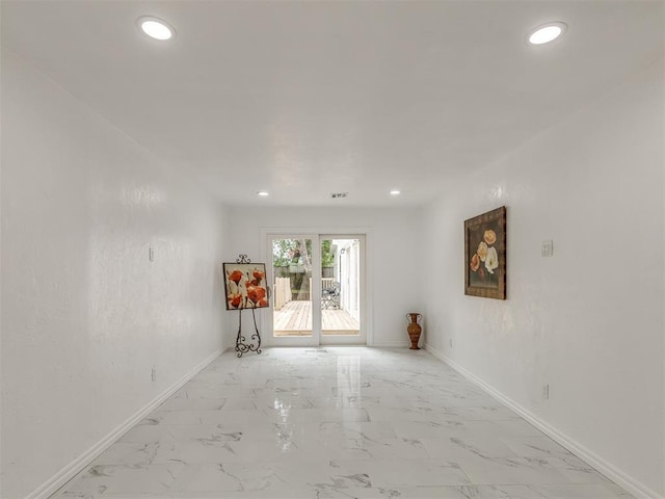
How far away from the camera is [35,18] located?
175 cm

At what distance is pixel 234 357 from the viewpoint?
593 centimetres

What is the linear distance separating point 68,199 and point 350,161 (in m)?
2.45

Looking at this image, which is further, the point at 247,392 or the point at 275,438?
the point at 247,392

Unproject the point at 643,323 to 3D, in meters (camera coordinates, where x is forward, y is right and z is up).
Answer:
(2.21, 1.76, -0.42)

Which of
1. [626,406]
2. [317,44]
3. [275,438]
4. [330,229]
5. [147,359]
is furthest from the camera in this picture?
[330,229]

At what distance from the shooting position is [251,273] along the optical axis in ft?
20.7

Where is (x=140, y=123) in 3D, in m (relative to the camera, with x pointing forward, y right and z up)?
(2.98, -1.46, 0.96)

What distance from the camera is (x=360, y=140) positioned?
3.35 meters

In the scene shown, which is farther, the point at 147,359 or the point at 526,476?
the point at 147,359

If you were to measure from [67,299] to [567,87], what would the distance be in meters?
3.39

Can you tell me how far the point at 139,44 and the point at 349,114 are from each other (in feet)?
4.53

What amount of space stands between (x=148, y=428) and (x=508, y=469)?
2747 millimetres

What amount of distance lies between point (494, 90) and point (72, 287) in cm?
295

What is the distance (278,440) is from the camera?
300 cm

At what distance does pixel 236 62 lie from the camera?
2107mm

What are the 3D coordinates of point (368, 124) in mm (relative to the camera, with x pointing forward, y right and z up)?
(2982, 273, 952)

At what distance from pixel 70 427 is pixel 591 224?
362 centimetres

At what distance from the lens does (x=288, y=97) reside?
2.52m

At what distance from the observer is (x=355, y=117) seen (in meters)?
2.86

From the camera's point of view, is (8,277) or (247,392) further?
(247,392)

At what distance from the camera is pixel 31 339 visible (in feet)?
7.04

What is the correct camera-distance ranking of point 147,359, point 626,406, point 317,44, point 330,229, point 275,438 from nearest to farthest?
point 317,44
point 626,406
point 275,438
point 147,359
point 330,229
